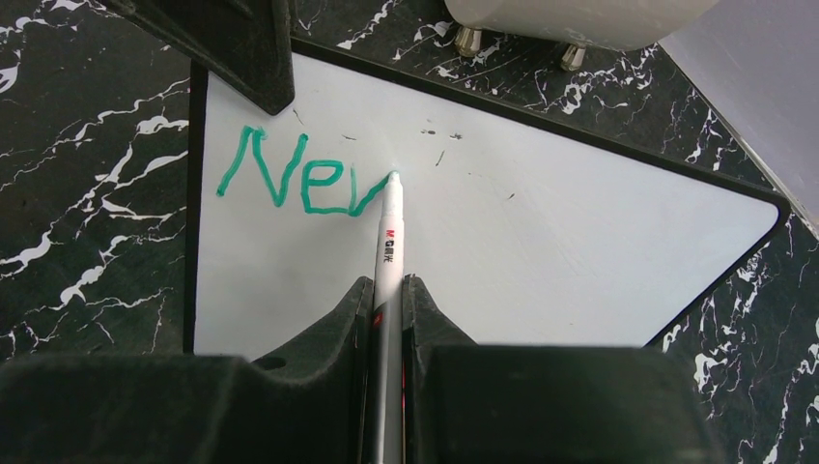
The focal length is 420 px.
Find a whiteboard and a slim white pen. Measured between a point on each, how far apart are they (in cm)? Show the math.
Whiteboard: at (570, 242), depth ≈ 21.5 cm
Slim white pen: at (382, 420), depth ≈ 10.5 cm
Gap across the image ≈ 9.9 cm
Depth gap = 21.5 - 10.5 = 11.0 cm
Distance = √(gap across the image² + depth gap²) = √(9.9² + 11.0²) = 14.8 cm
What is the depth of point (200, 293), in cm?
21.9
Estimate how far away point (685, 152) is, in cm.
49.8
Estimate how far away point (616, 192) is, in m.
0.198
